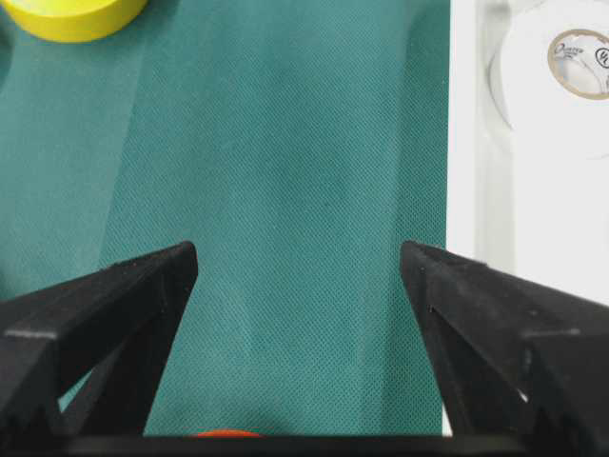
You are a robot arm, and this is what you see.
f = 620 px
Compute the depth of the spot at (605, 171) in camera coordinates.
Estimated at 28.1 cm.
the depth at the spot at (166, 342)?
That's 13.6 cm.
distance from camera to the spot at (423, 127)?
Close to 28.4 cm.
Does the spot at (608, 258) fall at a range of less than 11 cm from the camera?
no
